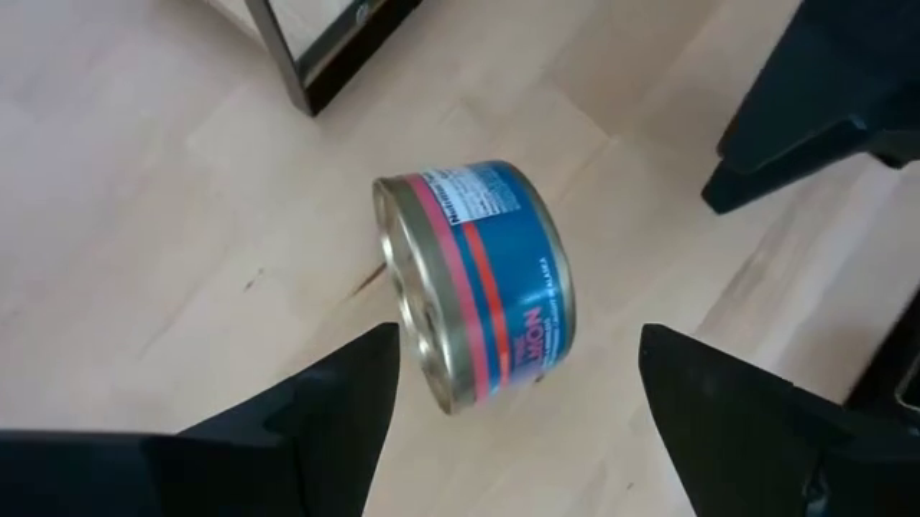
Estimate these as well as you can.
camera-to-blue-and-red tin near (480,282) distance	12.8 cm
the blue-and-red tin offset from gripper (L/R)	0.6 cm left
